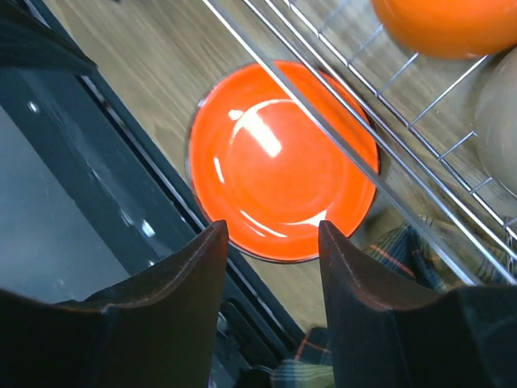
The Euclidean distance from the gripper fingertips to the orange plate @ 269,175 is 0.137 m.
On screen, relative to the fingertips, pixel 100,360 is lower.
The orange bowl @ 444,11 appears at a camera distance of 0.173 m.
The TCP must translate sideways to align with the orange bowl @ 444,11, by 0.086 m to the right.
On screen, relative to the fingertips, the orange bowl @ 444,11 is higher.
